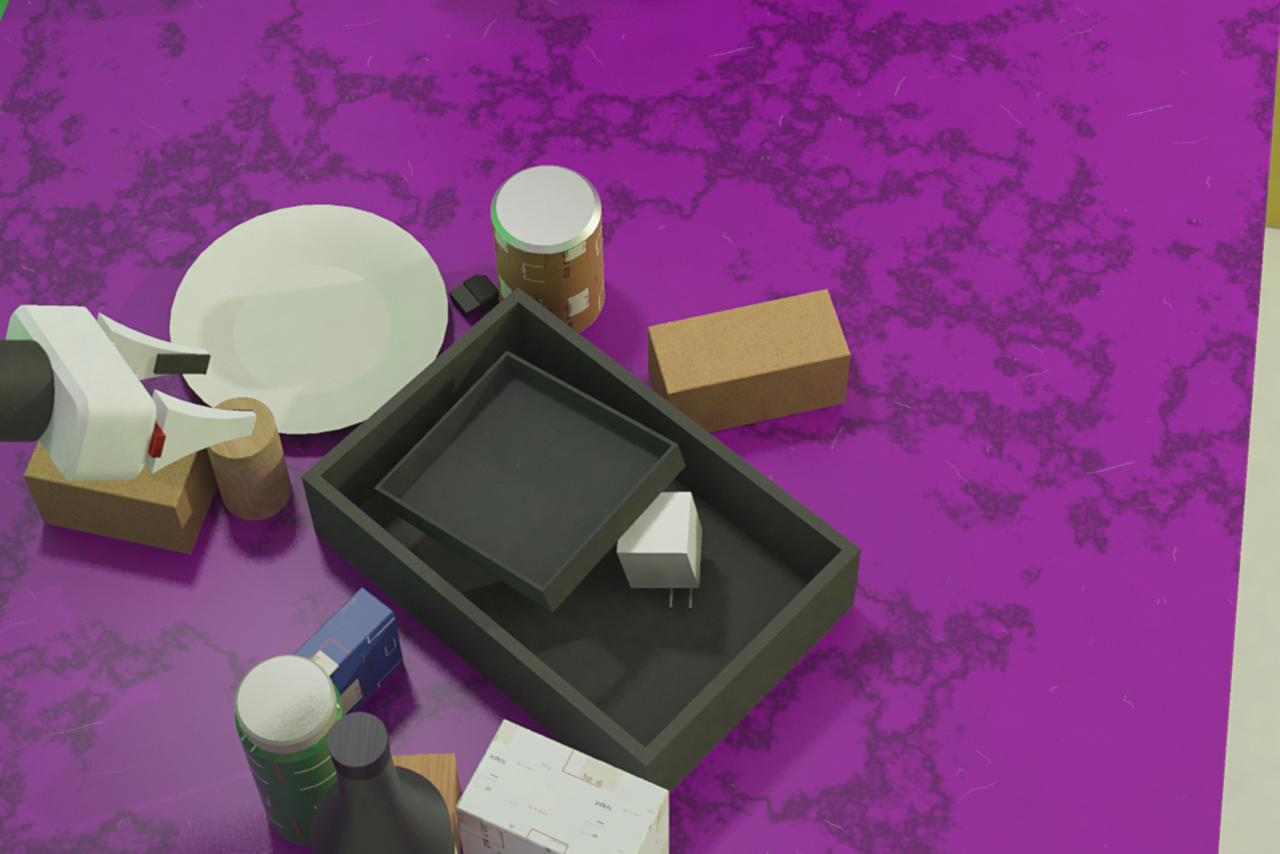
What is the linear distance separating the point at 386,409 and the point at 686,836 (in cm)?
33.8

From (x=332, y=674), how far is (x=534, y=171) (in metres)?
0.377

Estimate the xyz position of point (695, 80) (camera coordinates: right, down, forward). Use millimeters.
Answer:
(42, -260, 1852)

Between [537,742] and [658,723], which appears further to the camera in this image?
[658,723]

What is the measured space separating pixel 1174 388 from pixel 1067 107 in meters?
0.254

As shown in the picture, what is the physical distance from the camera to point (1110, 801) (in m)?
1.540

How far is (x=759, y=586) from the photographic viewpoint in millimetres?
1620

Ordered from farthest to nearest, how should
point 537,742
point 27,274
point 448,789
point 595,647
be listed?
point 27,274 > point 595,647 > point 448,789 > point 537,742

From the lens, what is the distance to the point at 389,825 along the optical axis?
4.235 ft

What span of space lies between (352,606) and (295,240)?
33.9 centimetres

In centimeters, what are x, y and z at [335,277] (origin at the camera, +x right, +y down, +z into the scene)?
(-21.6, -10.6, 175.4)

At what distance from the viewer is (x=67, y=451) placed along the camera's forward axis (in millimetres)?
1256

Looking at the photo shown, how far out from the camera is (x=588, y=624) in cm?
160.7

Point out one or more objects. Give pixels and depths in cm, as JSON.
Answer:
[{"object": "cylinder", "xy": [252, 465], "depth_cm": 159.7}, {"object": "tray", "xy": [530, 479], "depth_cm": 159.2}]

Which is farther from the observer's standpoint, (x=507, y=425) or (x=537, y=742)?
(x=507, y=425)

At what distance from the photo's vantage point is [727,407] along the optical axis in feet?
5.461

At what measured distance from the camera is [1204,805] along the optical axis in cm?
153.8

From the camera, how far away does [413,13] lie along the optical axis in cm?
189.0
